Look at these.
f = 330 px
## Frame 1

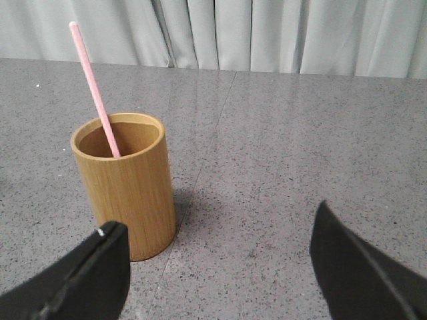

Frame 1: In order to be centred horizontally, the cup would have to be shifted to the right.
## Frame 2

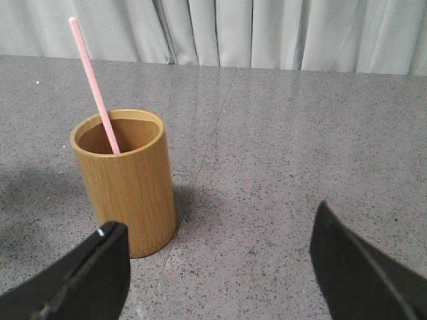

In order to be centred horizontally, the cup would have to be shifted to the right.
